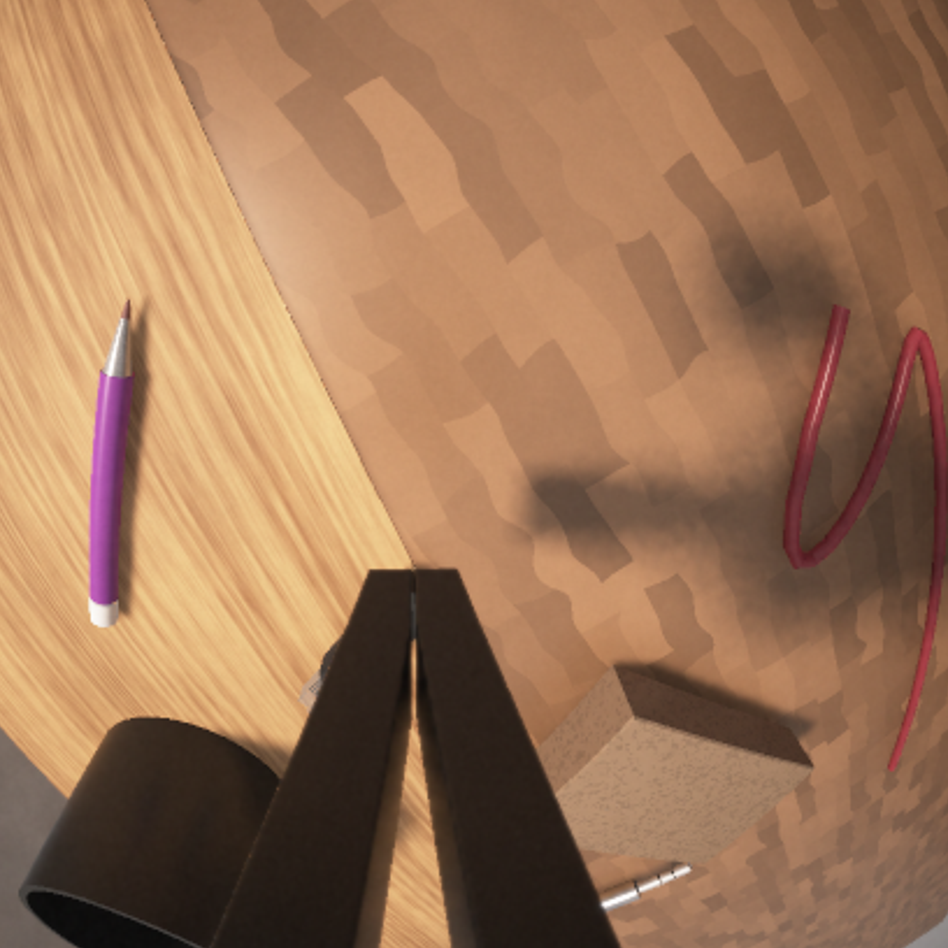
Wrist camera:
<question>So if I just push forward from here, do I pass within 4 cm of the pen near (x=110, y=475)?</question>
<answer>no</answer>
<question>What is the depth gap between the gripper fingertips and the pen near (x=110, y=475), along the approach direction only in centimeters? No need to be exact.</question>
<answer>5 cm</answer>
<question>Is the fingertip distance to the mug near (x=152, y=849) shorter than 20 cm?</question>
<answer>yes</answer>
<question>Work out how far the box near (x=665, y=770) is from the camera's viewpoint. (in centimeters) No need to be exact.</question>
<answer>15 cm</answer>
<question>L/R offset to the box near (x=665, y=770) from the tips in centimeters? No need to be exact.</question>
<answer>right by 8 cm</answer>
